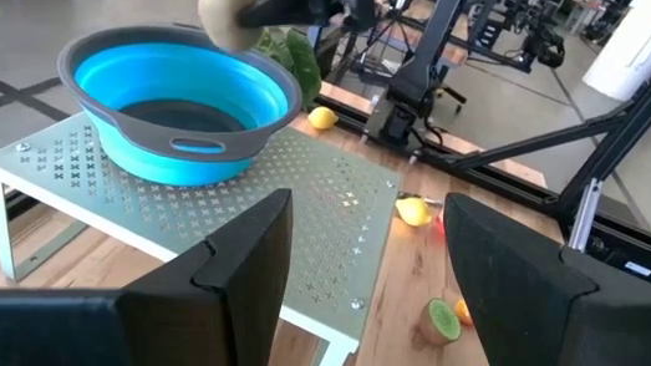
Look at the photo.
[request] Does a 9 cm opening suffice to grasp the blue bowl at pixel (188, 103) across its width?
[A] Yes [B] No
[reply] B
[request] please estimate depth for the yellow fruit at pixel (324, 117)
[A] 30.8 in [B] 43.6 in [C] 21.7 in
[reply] A
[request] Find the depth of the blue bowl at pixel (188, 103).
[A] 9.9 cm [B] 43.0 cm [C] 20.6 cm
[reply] B
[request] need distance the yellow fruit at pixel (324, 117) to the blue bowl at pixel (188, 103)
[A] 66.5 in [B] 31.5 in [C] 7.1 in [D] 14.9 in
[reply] D
